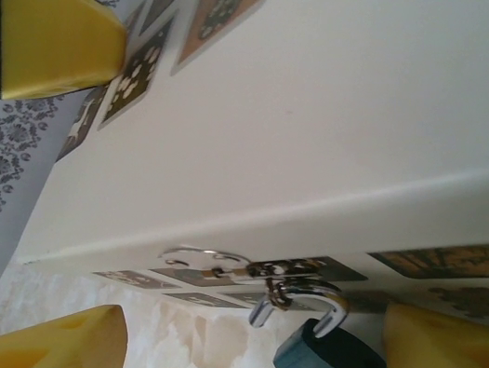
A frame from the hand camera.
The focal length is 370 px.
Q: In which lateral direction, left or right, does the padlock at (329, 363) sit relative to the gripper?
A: For the padlock at (329, 363), it's right.
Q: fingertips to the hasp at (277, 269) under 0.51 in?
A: No.
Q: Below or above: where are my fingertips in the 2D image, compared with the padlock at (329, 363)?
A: The fingertips appear above the padlock at (329, 363) in the 2D image.
